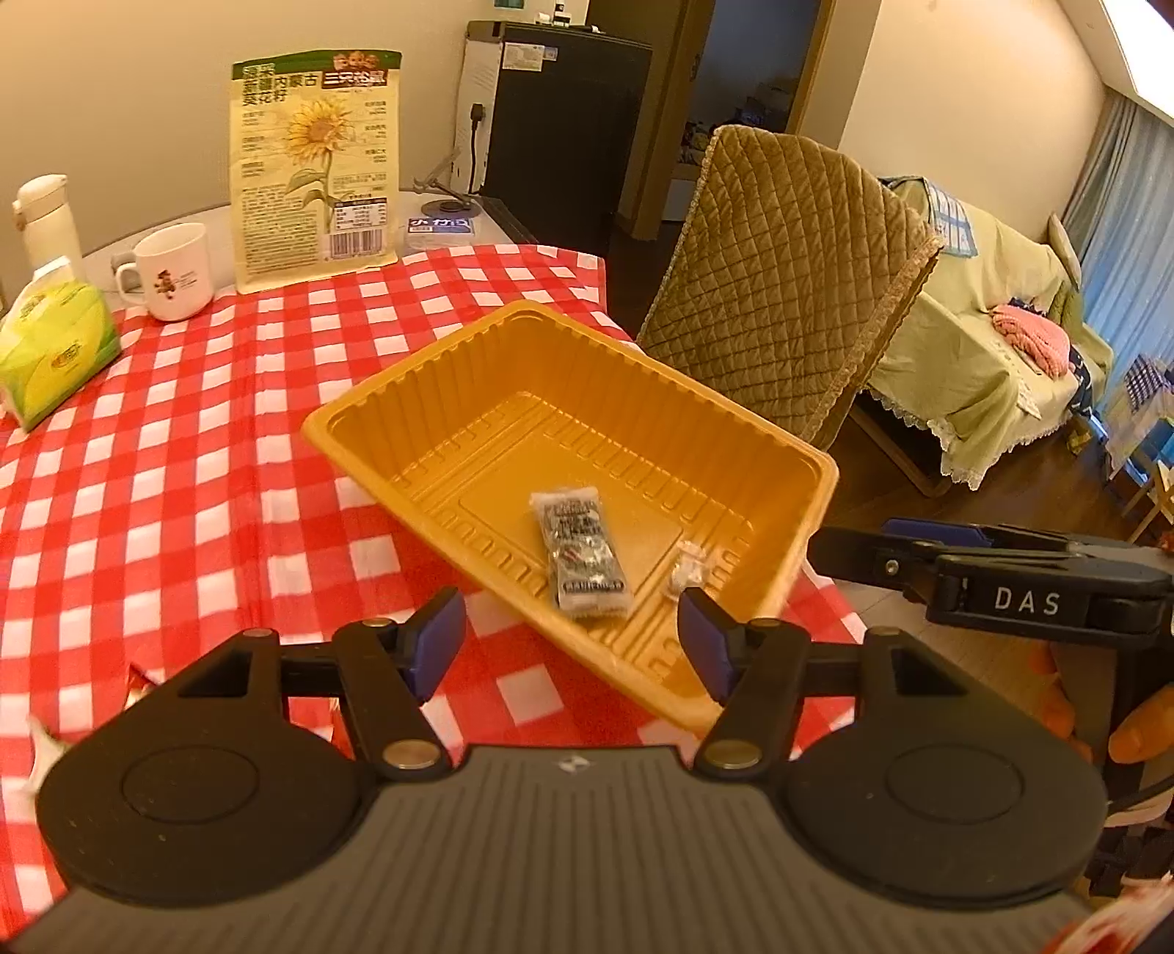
1. The snack packet at pixel (582, 562): how wide? Roughly is fine. Reply in plain English.
Around 4 cm across.
2. Determine the distance from the yellow tray at pixel (412, 382) to the snack packet at pixel (582, 562). Roughly is fine. Reply in plain English.
The distance is about 16 cm.
3. What is the distance between the camera and the snack packet at pixel (582, 562)? Roughly is fine. Reply in plain English.
31 cm from the camera.
4. Estimate depth: the yellow tray at pixel (412, 382). Roughly is fine. Reply in plain English.
Roughly 34 cm.
